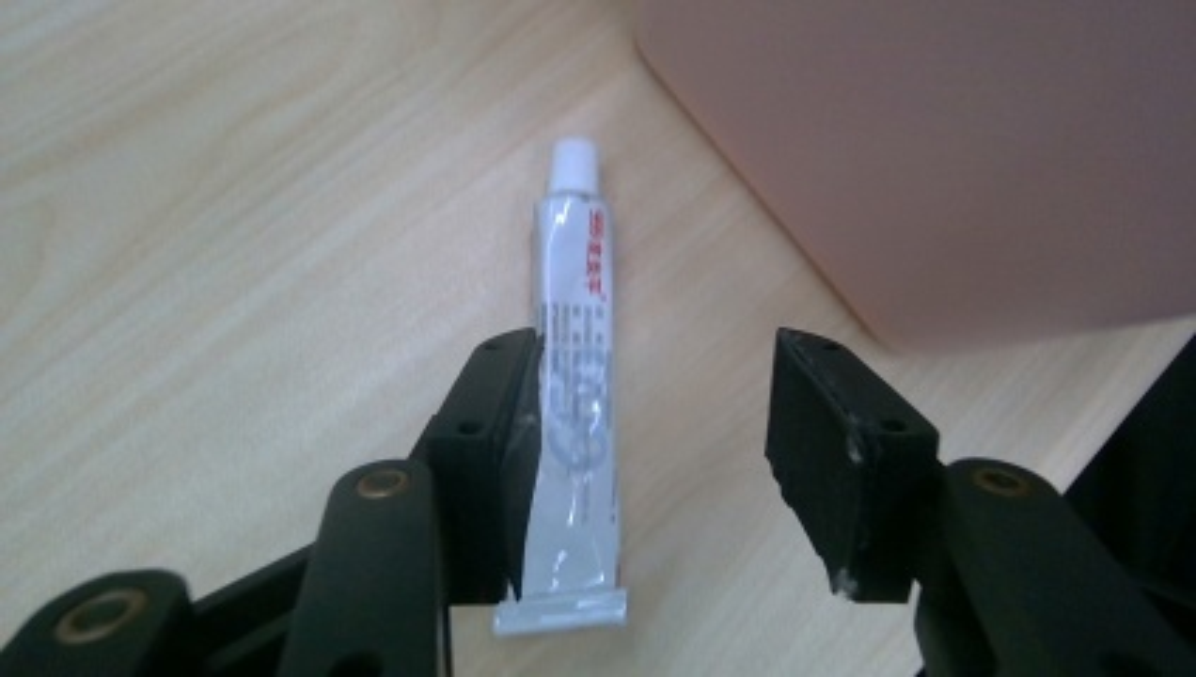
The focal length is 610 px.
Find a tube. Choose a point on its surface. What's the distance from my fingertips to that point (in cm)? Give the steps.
Where the fingertips would meet: at (650, 379), depth ~ 11.4 cm
Tube: at (574, 370), depth ~ 15.8 cm
Forward = object depth - fingertip depth = 15.8 - 11.4 = 4.4 cm
Right of the fingertips ~ -1.6 cm
Down from the fingertips ~ 0.1 cm
Total distance = sqrt(forward**2 + right**2 + down**2) = sqrt(4.4**2 + (-1.6)**2 + 0.1**2) = 4.7 cm
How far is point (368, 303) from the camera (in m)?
0.17
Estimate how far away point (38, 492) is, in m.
0.15
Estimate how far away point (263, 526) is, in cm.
15.6
